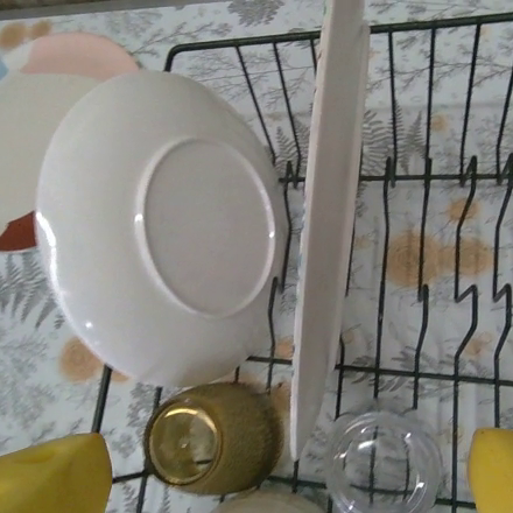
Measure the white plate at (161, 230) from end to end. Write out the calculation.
Actual size ≈ 18.2 cm
Edges: (138, 379), (181, 77)
Size in pixels = √((181 - 138)² + (379 - 77)²) = 305 px
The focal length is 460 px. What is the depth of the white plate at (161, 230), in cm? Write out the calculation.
Distance = focal length × actual size / size in pixels = 460 × 18.2 / 305 = 27.4 cm
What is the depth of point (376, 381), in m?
0.332
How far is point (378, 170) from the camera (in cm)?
37.9
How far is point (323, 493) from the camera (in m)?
0.308
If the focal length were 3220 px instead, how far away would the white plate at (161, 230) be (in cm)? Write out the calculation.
Distance = focal length × actual size / size in pixels = 3220 × 18.2 / 305 = 192.1 cm
